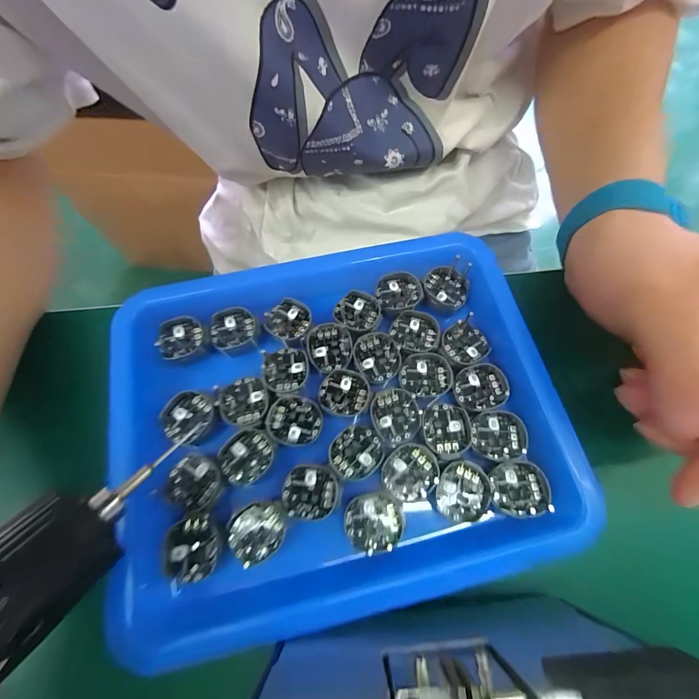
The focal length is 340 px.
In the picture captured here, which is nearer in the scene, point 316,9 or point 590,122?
point 316,9

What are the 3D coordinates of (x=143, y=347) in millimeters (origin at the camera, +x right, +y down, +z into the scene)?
(-111, -1, 185)

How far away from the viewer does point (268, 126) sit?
0.217 metres

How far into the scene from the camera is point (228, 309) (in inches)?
7.84

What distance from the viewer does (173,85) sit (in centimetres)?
20.1

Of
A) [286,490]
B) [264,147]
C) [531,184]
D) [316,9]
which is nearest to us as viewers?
[286,490]

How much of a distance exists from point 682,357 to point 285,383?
17.4 cm

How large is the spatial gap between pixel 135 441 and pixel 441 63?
0.281m

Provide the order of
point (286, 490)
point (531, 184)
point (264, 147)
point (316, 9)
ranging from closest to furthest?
point (286, 490) → point (316, 9) → point (264, 147) → point (531, 184)

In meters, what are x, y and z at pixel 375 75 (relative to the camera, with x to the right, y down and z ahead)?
(0.017, -0.182, 0.228)

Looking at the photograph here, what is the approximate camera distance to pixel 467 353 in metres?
0.195

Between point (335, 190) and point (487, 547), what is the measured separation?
0.271m

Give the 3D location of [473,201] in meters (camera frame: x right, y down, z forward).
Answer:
(0.106, -0.126, 0.293)

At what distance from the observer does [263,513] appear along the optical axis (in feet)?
0.537

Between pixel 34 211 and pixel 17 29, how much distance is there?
99 mm

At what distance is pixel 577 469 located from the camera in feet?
0.523

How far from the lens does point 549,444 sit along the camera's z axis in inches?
6.59

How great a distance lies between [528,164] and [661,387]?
0.924 ft

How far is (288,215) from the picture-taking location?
303 millimetres

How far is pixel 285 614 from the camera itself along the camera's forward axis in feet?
0.474

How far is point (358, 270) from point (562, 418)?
13.5 cm

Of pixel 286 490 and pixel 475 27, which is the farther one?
pixel 475 27

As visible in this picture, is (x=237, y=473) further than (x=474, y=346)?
No
